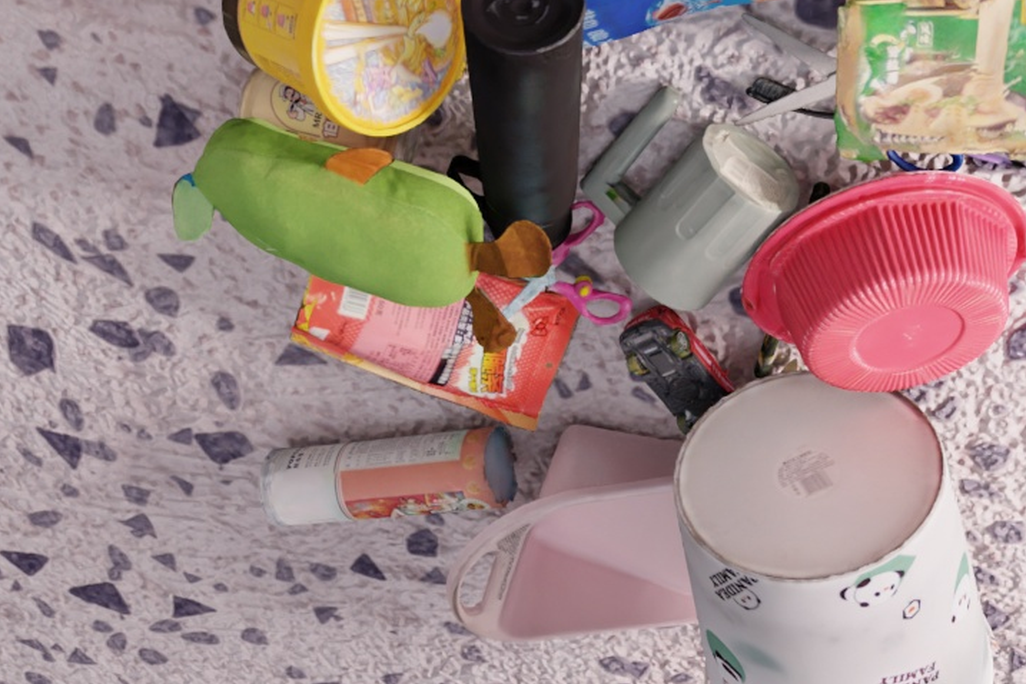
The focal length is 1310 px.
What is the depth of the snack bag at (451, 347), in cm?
100.4
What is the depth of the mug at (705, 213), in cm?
87.7
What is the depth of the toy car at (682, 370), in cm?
99.3
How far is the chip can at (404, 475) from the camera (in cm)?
111.9
